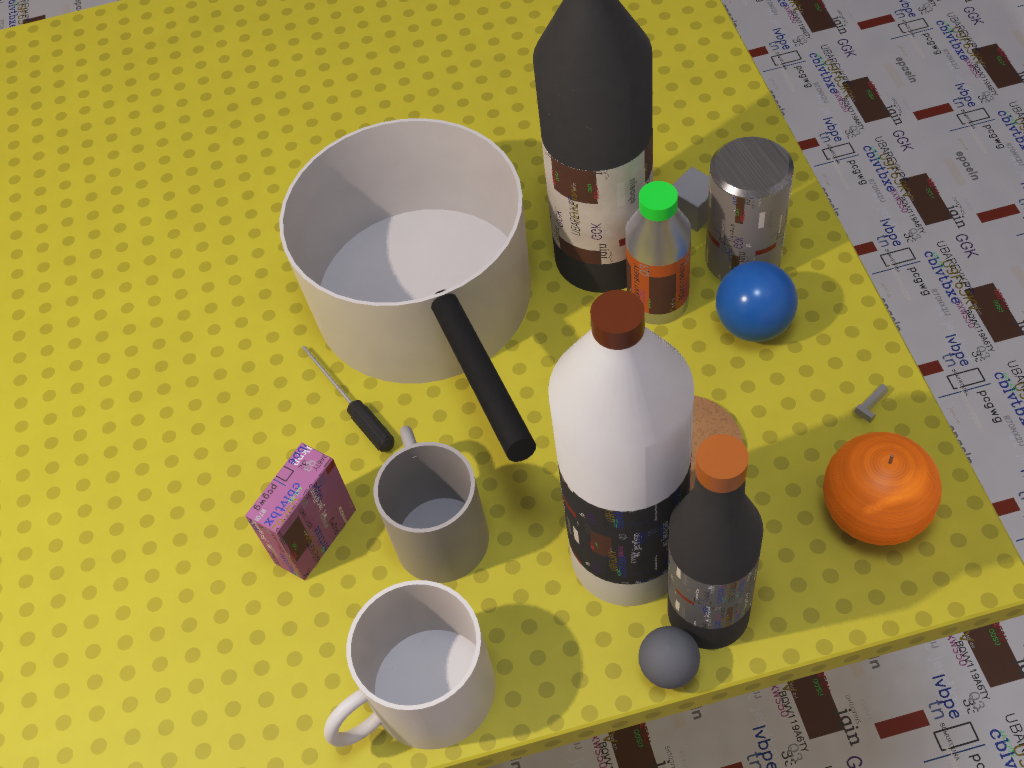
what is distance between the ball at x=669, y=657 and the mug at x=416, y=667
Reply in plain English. roughly 19 cm
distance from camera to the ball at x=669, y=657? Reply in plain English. Depth: 84 cm.
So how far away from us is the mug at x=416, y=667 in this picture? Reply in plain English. I'd say 90 cm.
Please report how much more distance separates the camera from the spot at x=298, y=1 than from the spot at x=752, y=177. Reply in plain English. I'd say 36 cm.
